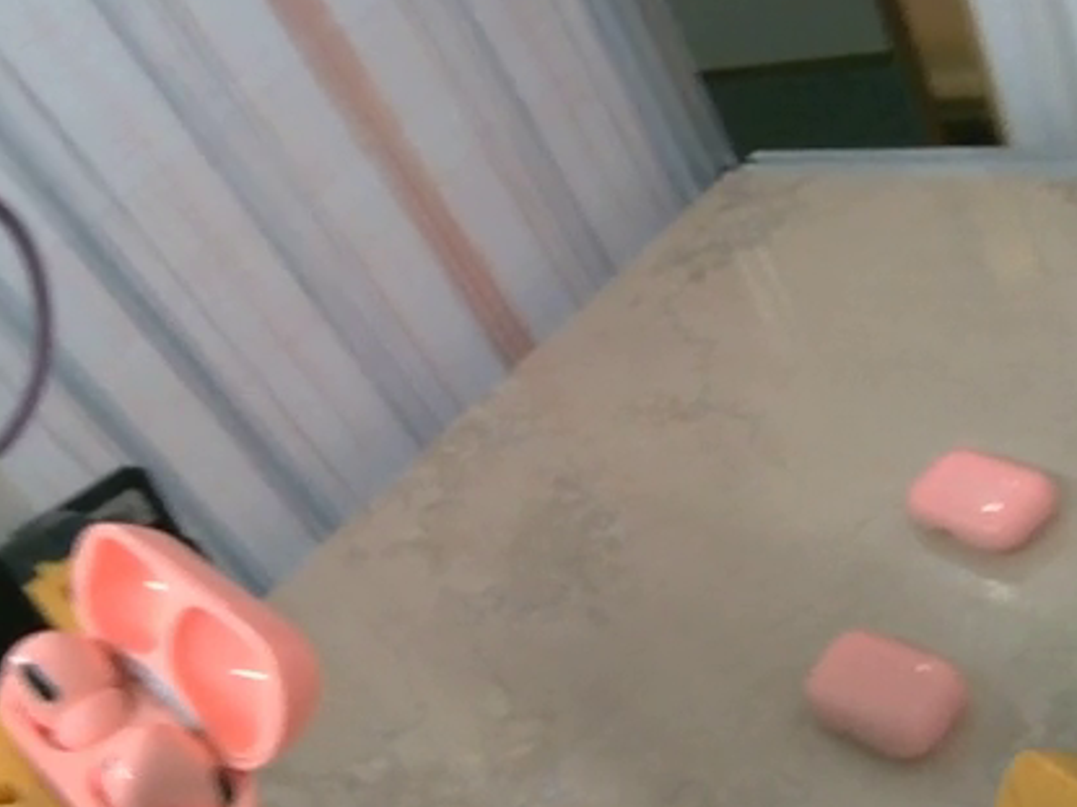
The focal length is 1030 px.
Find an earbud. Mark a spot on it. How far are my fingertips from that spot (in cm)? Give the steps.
Where the fingertips would meet: pixel (476, 798), depth ~ 9.4 cm
Earbud: pixel (68, 683), depth ~ 16.5 cm
Forward = object depth - fingertip depth = 16.5 - 9.4 = 7.1 cm
Right of the fingertips ~ -6.6 cm
Down from the fingertips ~ 0.7 cm
Total distance = sqrt(forward**2 + right**2 + down**2) = sqrt(7.1**2 + (-6.6)**2 + 0.7**2) = 9.7 cm
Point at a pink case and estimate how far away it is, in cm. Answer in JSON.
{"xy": [154, 603], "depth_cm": 17.1}
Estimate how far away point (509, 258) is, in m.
0.878
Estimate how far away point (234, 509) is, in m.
0.804
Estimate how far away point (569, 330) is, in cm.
82.2
